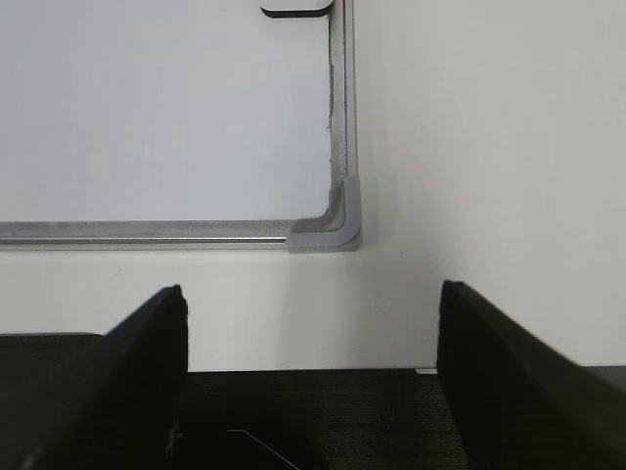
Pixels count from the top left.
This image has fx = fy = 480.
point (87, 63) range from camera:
36.0 cm
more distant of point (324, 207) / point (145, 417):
Point (324, 207)
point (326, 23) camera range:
35.5 cm
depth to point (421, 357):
28.1 cm
